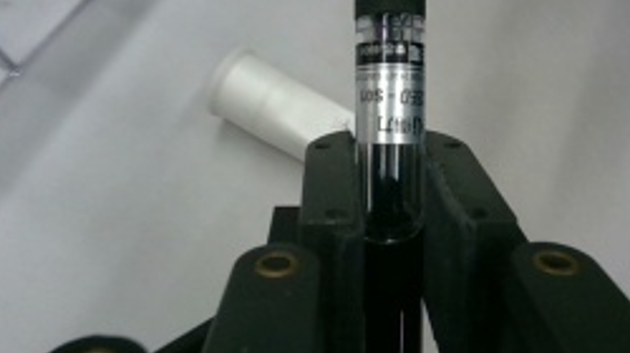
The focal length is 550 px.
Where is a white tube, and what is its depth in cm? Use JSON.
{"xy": [258, 97], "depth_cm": 17.9}
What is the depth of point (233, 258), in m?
0.180
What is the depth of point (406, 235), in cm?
8.8
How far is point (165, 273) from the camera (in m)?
0.178
